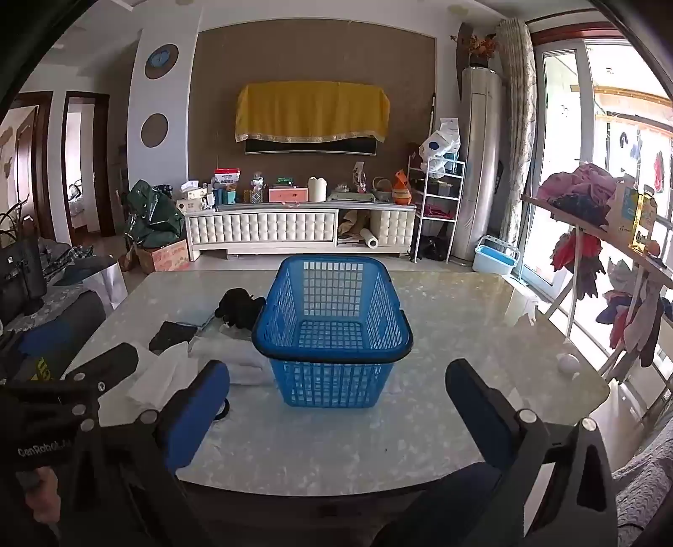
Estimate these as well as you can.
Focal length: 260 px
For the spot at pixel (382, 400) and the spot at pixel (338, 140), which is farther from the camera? spot at pixel (338, 140)
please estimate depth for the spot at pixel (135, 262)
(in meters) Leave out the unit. 1.581
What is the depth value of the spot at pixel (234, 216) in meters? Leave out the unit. 1.631
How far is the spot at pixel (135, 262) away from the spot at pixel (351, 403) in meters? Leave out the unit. 2.100
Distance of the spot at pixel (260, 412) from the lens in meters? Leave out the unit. 0.313
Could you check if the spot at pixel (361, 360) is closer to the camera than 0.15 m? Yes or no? No.
